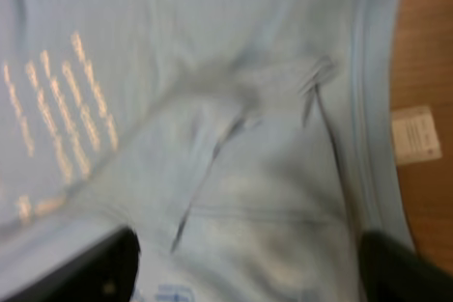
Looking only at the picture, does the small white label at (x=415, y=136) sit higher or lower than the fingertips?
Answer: Higher.
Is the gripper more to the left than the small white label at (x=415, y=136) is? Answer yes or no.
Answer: Yes.
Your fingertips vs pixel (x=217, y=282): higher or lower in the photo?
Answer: Higher.
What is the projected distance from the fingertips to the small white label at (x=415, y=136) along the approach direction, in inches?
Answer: 3.6
